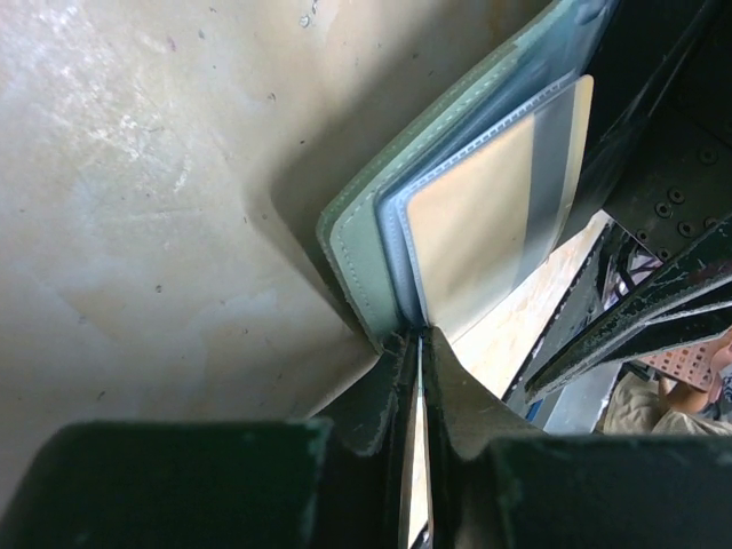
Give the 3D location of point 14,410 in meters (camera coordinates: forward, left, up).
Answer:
(0.071, 0.047, -0.018)

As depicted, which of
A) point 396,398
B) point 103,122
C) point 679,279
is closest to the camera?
point 103,122

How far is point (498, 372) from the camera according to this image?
25.7cm

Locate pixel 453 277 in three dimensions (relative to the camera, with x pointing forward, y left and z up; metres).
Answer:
(0.137, -0.025, -0.001)

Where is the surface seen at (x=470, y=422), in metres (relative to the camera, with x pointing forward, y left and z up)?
(0.077, -0.017, -0.024)

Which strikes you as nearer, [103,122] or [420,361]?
[103,122]

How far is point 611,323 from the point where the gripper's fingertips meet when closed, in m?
0.055

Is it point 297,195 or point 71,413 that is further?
point 297,195

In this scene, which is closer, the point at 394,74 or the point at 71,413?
the point at 71,413

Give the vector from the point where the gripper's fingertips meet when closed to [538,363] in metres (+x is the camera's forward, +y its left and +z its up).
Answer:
(0.173, -0.100, -0.040)

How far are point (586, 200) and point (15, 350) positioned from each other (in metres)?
0.155

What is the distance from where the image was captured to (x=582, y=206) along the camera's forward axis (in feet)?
0.528

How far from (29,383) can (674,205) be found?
0.176 metres

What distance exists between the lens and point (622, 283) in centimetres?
43.0

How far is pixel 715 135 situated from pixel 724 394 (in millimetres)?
921

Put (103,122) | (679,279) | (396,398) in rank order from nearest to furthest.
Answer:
(103,122)
(396,398)
(679,279)

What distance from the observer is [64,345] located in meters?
0.073

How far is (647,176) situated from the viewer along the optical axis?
0.159 meters

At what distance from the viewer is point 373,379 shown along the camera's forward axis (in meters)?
0.101

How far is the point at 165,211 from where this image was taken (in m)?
0.078

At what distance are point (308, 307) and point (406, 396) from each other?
0.033 m

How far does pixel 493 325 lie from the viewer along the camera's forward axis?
22.5 cm

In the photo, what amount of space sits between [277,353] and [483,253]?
0.065 meters

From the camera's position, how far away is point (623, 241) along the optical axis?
15.87 inches

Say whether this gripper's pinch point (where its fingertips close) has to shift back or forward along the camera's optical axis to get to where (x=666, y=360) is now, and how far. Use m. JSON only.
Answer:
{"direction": "forward", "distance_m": 0.751}

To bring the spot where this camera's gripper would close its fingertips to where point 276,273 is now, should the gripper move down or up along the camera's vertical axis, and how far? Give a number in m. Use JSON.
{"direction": "up", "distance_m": 0.019}

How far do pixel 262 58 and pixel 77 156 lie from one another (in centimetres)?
3.3
